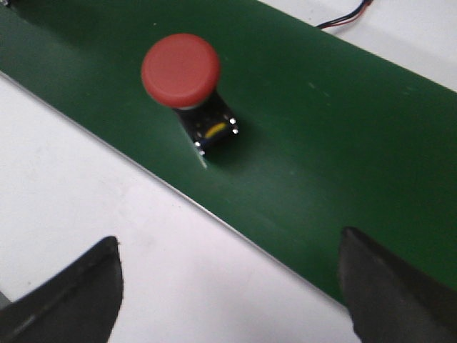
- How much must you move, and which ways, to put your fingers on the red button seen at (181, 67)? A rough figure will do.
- left by 3 centimeters, then up by 5 centimeters, then forward by 8 centimeters
